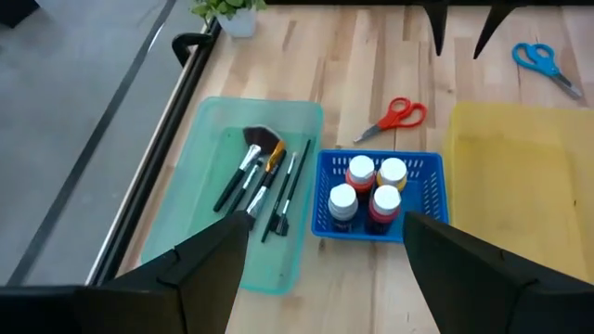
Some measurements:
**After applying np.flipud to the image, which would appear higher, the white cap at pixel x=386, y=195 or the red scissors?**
The white cap

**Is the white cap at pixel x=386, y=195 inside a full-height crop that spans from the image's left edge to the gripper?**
No

